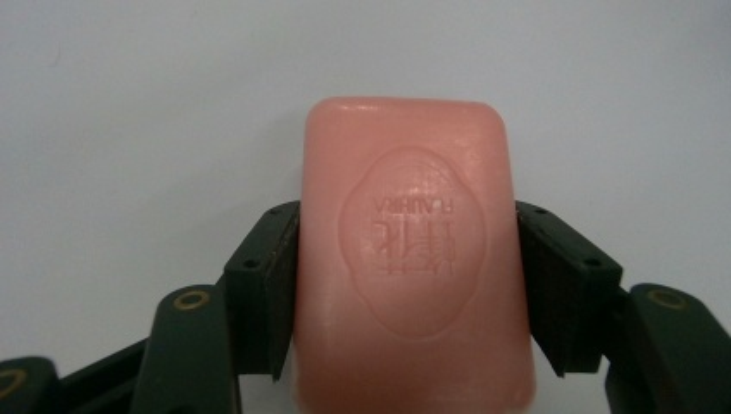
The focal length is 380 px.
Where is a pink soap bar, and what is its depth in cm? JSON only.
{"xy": [412, 259], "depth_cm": 7.8}
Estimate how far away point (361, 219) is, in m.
0.080
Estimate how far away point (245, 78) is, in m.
0.129
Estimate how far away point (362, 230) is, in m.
0.079
